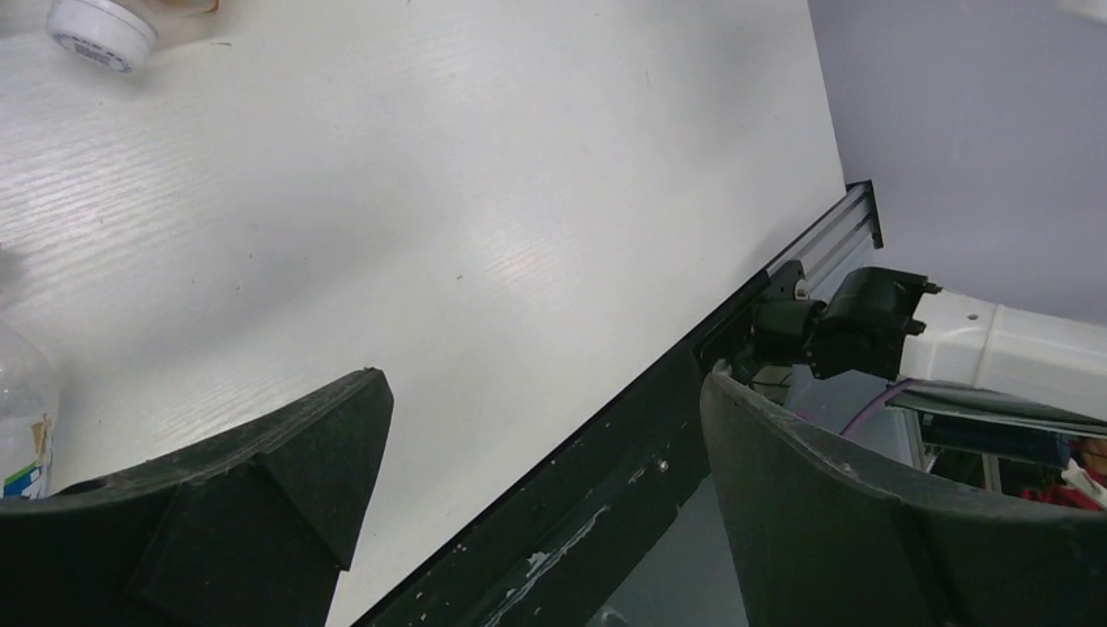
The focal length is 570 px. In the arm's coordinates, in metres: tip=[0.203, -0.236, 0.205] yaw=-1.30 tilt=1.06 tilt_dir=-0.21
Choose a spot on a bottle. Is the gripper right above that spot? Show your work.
Bottle: at (29, 379)
Going straight down, the gripper lands at: (320, 347)
Error right in the picture: about -0.113 m
Error up in the picture: about -0.006 m
Picture right, in the arm's axes = (cos(yaw), sin(yaw)) = (cos(-1.30), sin(-1.30)) = (0.267, -0.964)
Picture up, in the arm's axes = (-sin(yaw), cos(yaw)) = (0.964, 0.267)
Move = error right * picture right + error up * picture up = -0.113 * (0.267, -0.964) + (-0.006) * (0.964, 0.267) = (-0.036, 0.107) m
New position = tip + move = (0.203, -0.236) + (-0.036, 0.107) = (0.167, -0.129) m
Length of the move = sqrt((-0.036)^2 + 0.107^2) = 0.113 m
Lined up (within 0.02 m)? 0.113 >= 0.02, so no
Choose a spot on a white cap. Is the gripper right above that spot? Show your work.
White cap: at (94, 26)
Going straight down, the gripper lands at: (320, 347)
Error right in the picture: about -0.095 m
Error up in the picture: about 0.124 m
Picture right, in the arm's axes = (cos(yaw), sin(yaw)) = (cos(-1.30), sin(-1.30)) = (0.267, -0.964)
Picture up, in the arm's axes = (-sin(yaw), cos(yaw)) = (0.964, 0.267)
Move = error right * picture right + error up * picture up = -0.095 * (0.267, -0.964) + 0.124 * (0.964, 0.267) = (0.094, 0.125) m
New position = tip + move = (0.203, -0.236) + (0.094, 0.125) = (0.297, -0.111) m
Length of the move = sqrt(0.094^2 + 0.125^2) = 0.156 m
Lined up (within 0.02 m)? 0.156 >= 0.02, so no
